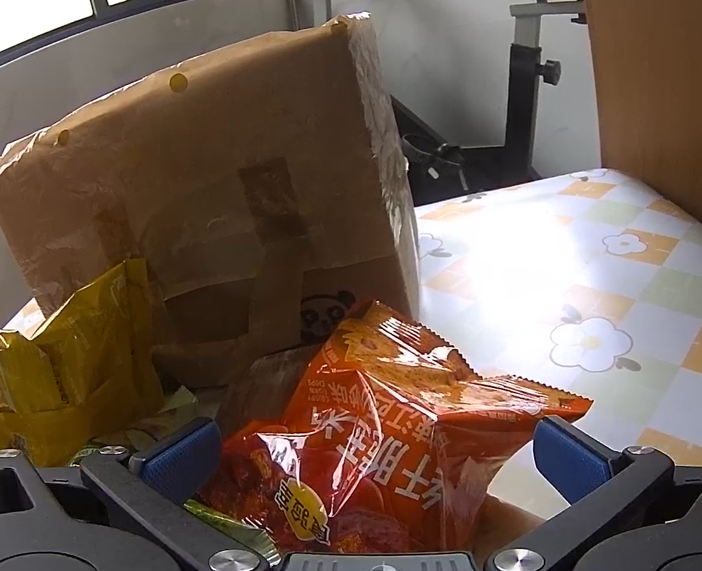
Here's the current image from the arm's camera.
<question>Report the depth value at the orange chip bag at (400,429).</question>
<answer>0.163 m</answer>
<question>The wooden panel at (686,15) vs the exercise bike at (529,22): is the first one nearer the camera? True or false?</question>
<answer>true</answer>
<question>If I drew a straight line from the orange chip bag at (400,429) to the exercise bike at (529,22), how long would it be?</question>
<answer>0.928 m</answer>
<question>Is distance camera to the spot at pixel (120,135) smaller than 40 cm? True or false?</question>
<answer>true</answer>
